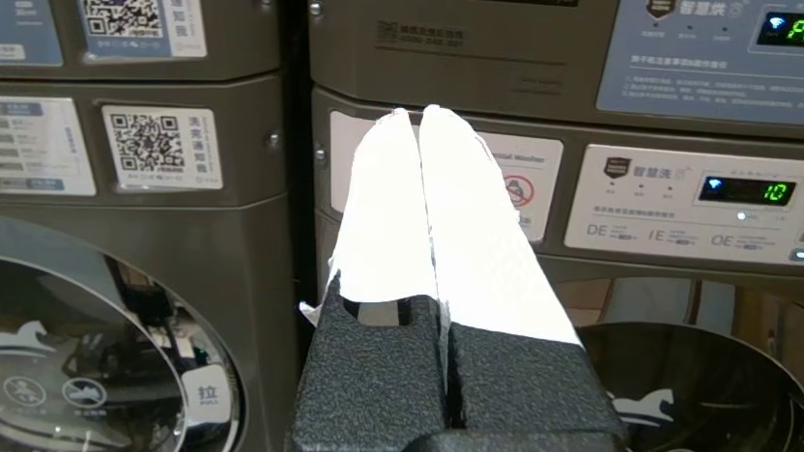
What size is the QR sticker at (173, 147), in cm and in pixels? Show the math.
True size ≈ 9.8 cm
Edges: (112, 148), (218, 147)
Size in pixels = √((218 − 112)² + (148 − 147)²) = 106 px
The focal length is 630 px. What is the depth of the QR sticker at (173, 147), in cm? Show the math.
Distance from the camera = focal length × true size ÷ size in pixels = 630 × 9.8 ÷ 106 = 58.2 cm
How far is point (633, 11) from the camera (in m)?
0.432
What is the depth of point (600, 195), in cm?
51.5
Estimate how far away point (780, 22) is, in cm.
42.3
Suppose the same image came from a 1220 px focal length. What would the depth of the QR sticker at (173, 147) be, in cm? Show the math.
Distance from the camera = focal length × true size ÷ size in pixels = 1220 × 9.8 ÷ 106 = 112.8 cm
